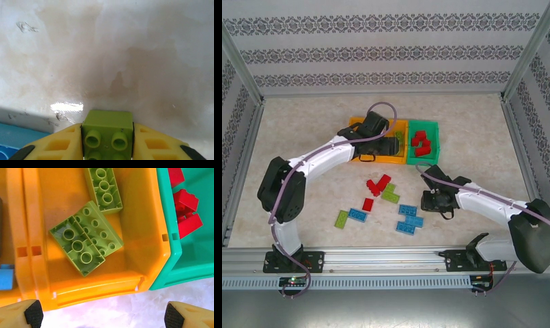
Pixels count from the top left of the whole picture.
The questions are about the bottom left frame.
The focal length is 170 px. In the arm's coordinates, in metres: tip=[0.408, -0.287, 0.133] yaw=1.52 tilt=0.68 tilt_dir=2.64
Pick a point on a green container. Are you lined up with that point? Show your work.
Green container: pixel (190, 271)
Going straight down, the gripper lands at: (77, 293)
Offset right in the image ≈ 0.142 m
Offset up in the image ≈ 0.021 m
Image right, in the arm's axes = (cos(yaw), sin(yaw)) = (cos(1.52), sin(1.52)) = (0.051, 0.999)
Image up, in the arm's axes = (-sin(yaw), cos(yaw)) = (-0.999, 0.051)
Move = offset right · image right + offset up · image up = 0.142 · (0.051, 0.999) + 0.021 · (-0.999, 0.051) = (-0.014, 0.143) m
Goal = tip + move = (0.408, -0.287) + (-0.014, 0.143) = (0.394, -0.144) m
Distance to move = √((-0.014)² + 0.143²) = 0.144 m
Lined up (within 0.02 m)? 0.144 ≥ 0.02, so no
